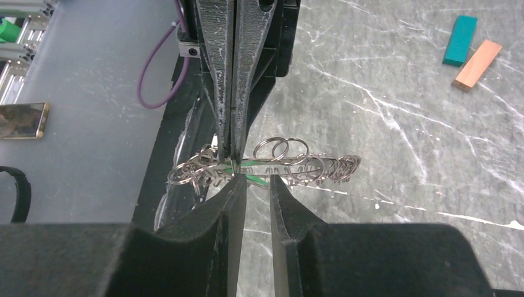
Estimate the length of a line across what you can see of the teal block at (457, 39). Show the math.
Actual size ≈ 2.9 cm
Edges: (450, 37), (470, 43)
Size in the image = √((470 - 450)² + (43 - 37)²) = 21 px
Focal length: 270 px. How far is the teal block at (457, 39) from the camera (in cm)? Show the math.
Depth = focal length × actual size / size in the image = 270 × 2.9 / 21 = 37.3 cm
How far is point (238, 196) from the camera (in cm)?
11.1
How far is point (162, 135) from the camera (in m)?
0.473
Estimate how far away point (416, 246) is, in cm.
3.1
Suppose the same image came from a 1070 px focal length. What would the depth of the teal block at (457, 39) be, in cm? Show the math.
Depth = focal length × actual size / size in the image = 1070 × 2.9 / 21 = 147.8 cm
